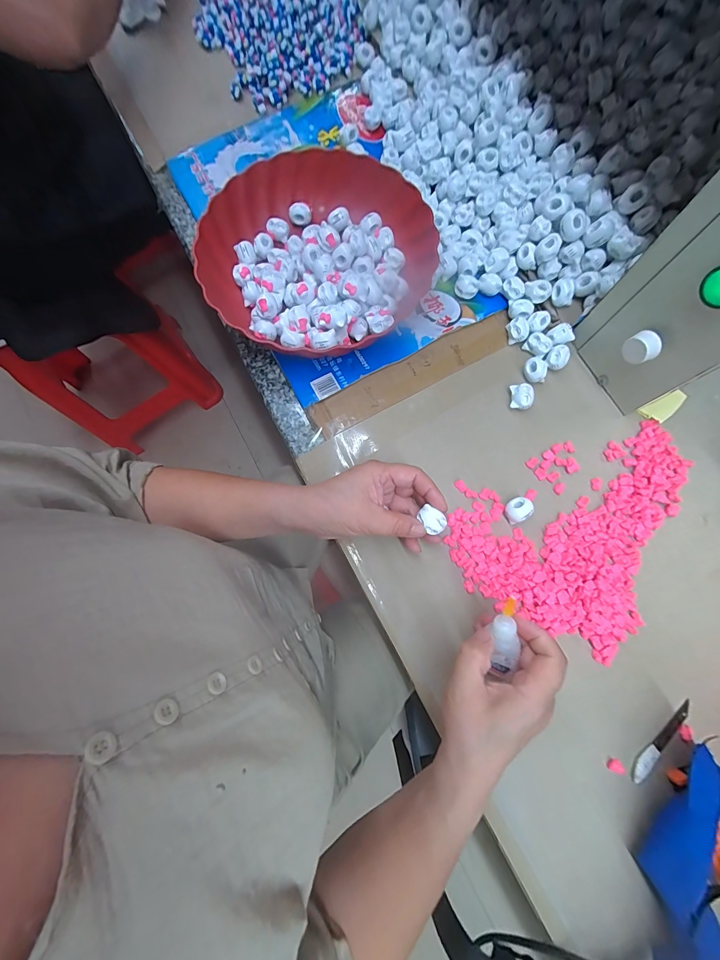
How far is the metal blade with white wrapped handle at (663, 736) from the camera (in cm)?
29.2
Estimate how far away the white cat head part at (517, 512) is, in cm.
33.2
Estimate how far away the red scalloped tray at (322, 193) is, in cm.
37.7
